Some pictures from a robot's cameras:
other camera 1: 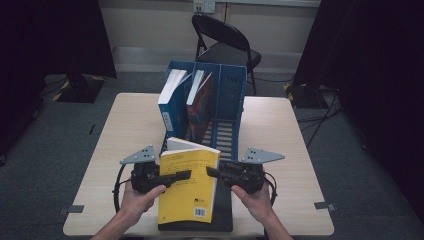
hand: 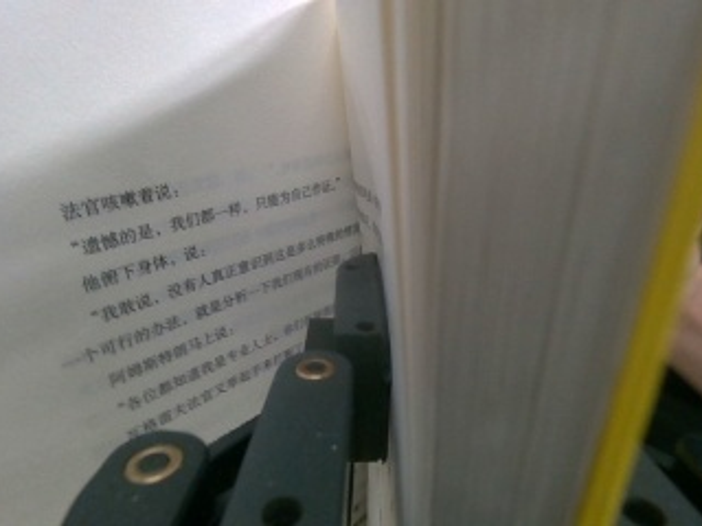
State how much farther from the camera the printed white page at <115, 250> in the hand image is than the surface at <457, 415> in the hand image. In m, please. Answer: 0.039 m
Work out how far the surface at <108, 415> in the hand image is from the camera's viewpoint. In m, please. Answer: 0.104 m
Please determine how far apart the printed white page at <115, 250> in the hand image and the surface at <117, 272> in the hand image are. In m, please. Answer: 0.005 m
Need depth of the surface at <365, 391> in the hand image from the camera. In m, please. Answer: 0.078 m
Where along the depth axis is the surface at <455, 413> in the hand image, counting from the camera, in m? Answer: 0.060 m
